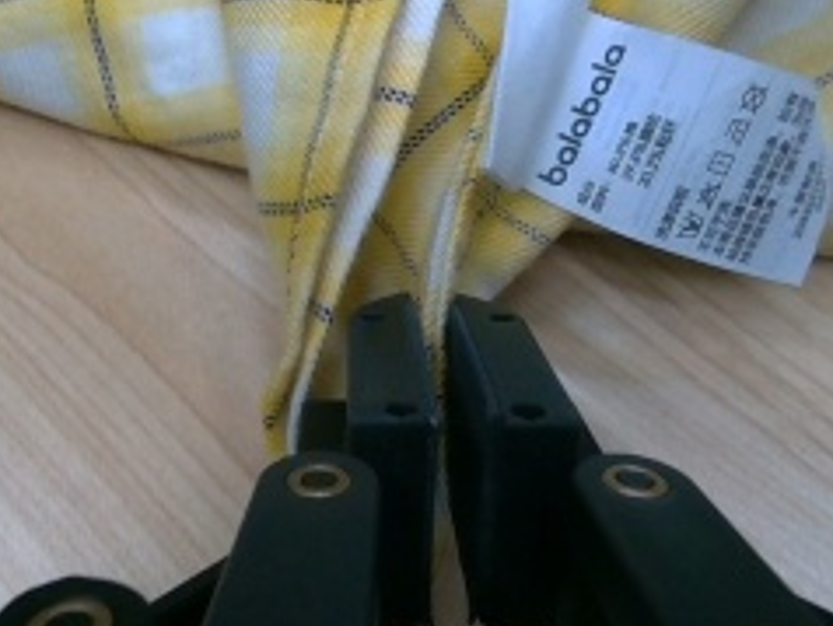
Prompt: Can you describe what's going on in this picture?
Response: A black gripper is holding a fold of yellow and white plaid cloth with thin dark lines. A white tag printed with "balabala" and smaller text sticks out from the cloth, which lies on a pale wooden surface.

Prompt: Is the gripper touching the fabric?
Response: Yes, the fabric is pinched between its two black jaws.

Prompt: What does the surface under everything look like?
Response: Light wood grain

Prompt: From this photo, how wide is the white care label at pixel (666,127) in centimeters? Number only.
Response: 2.9

